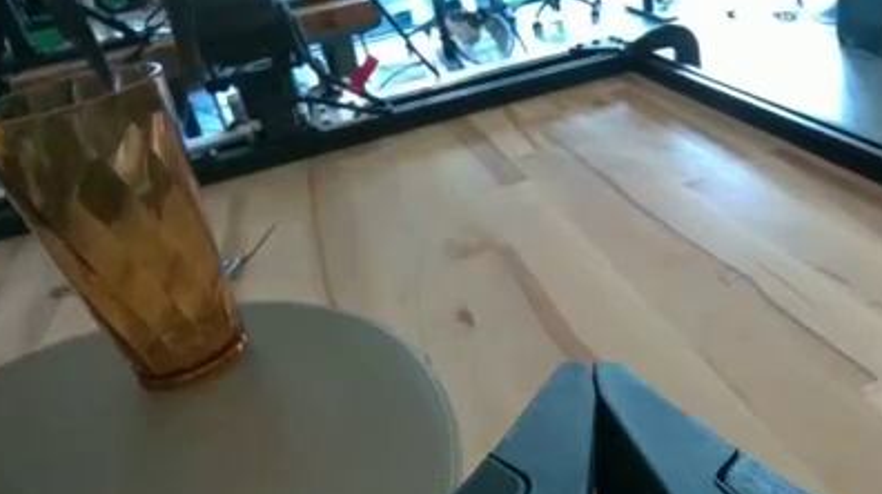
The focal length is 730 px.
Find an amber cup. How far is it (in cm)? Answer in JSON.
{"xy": [76, 141], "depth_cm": 31.2}
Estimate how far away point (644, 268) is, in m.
0.42
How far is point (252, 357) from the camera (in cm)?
41.0
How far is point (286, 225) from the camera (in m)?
0.57
